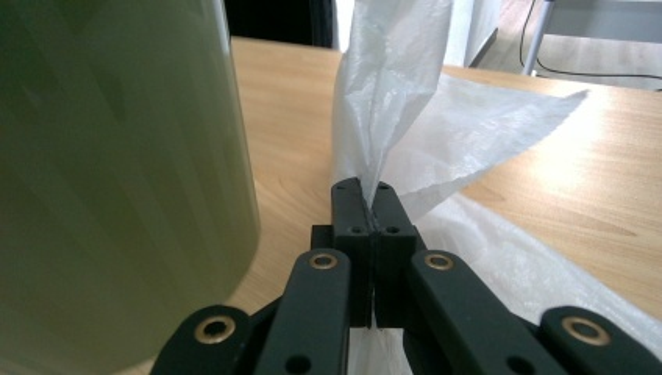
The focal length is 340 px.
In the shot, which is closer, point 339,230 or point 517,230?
point 339,230

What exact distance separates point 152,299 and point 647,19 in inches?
72.49

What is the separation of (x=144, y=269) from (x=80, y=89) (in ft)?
0.24

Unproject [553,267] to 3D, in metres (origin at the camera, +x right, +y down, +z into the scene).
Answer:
(0.123, 0.045, 0.186)

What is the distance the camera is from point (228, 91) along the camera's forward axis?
0.484 feet

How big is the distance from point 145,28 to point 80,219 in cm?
6.4

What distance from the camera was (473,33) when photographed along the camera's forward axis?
161.2cm

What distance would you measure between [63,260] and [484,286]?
0.13 metres

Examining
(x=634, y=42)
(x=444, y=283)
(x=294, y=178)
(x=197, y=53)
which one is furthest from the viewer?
(x=634, y=42)

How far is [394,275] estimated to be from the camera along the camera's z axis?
0.08 meters

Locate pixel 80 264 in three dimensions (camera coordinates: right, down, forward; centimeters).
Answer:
(-8.6, 2.7, 11.6)

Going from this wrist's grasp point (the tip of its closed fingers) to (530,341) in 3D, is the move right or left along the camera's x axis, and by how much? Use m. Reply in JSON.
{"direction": "right", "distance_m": 0.020}

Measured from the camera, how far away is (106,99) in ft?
0.32

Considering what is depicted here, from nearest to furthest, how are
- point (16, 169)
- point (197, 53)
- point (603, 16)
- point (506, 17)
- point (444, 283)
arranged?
point (444, 283) → point (16, 169) → point (197, 53) → point (603, 16) → point (506, 17)

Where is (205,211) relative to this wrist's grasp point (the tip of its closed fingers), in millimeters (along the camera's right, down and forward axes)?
(-64, 4, 39)

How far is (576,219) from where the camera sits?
21.1cm

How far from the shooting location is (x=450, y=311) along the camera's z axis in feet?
0.18

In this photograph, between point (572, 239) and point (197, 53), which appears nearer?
point (197, 53)

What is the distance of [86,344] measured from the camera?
140 millimetres

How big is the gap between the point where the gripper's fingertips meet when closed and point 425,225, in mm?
110

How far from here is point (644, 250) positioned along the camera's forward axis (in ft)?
0.62

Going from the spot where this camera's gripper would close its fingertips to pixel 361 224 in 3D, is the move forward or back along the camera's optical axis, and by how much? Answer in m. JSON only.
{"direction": "back", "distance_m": 0.028}

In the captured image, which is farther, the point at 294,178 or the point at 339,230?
the point at 294,178

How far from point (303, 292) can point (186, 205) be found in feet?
0.32

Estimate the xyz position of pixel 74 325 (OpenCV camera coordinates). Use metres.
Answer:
(-0.099, 0.053, 0.130)

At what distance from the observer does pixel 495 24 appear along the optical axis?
1999 millimetres
